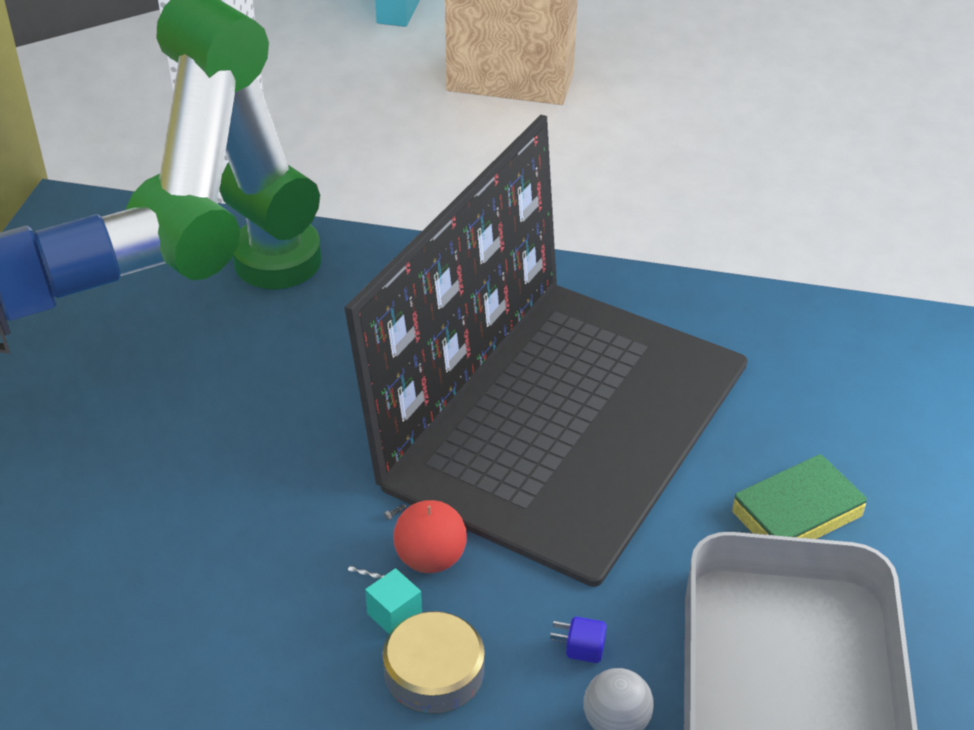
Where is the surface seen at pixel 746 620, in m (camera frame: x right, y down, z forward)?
(0.228, 0.225, 1.265)

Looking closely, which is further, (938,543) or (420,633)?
(938,543)

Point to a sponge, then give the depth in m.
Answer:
(800, 501), 1.339 m

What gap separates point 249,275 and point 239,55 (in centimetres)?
28.9

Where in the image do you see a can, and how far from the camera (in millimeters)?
(433,662), 1193 millimeters

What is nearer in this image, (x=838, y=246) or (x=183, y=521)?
(x=183, y=521)

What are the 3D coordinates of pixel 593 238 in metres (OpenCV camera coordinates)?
(0.202, -0.241, 2.725)

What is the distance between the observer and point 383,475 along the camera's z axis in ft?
4.477

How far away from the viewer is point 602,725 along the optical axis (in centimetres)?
115.1

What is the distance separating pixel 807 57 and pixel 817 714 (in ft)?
7.481

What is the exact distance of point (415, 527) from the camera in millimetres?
1271

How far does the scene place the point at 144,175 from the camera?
286.2cm

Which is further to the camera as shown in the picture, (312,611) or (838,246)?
(838,246)

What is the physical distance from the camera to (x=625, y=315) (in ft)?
5.091

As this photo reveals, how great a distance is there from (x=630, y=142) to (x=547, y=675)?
189.5cm

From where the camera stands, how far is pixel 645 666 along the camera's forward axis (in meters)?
1.233

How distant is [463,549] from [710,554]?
22.2 centimetres

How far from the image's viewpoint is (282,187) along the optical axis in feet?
4.967

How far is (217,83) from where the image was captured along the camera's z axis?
1369 mm
